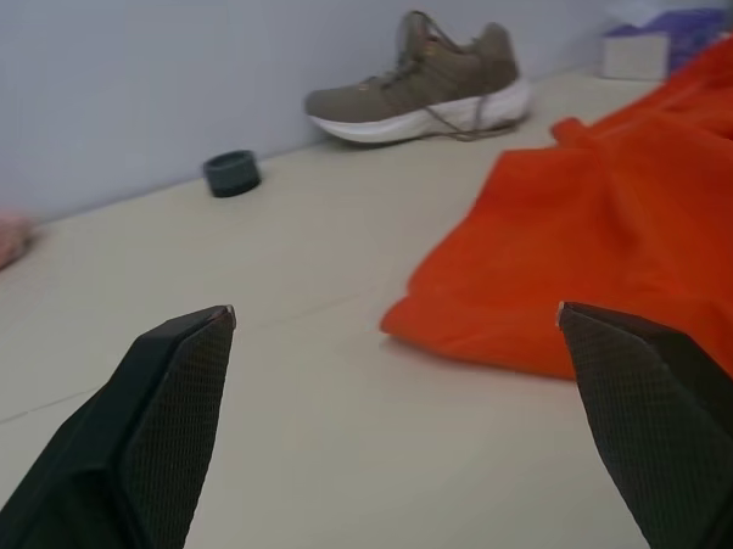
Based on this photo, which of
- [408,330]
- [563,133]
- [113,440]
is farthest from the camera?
[563,133]

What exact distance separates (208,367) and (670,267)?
23.1 cm

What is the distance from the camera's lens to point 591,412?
0.093 metres

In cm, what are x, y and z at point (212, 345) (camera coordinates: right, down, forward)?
(-2.9, 1.3, 9.1)

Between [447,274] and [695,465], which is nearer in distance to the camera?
[695,465]

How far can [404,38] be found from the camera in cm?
56.3

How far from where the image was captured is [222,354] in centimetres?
9.6

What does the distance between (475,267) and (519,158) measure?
0.093 m

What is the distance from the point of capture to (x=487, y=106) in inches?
22.89

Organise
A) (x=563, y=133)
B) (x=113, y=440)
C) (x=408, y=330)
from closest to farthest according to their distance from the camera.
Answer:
(x=113, y=440) < (x=408, y=330) < (x=563, y=133)

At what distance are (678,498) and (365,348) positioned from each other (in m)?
0.218

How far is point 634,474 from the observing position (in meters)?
0.078

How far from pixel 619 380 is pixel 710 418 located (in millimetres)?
21

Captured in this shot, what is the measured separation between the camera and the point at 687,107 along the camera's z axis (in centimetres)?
36.2

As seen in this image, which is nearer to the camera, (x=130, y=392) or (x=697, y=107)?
(x=130, y=392)

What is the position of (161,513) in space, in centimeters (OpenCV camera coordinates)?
(-2.9, 3.3, 6.7)

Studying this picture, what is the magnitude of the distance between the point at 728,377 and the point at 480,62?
57.5 cm

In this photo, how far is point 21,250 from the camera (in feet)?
1.716

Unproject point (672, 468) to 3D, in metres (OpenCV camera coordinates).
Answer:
(0.044, 0.028, 0.069)

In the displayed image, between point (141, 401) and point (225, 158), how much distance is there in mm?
556

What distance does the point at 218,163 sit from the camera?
576mm

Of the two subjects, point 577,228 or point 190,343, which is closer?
point 190,343

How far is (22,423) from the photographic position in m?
0.274
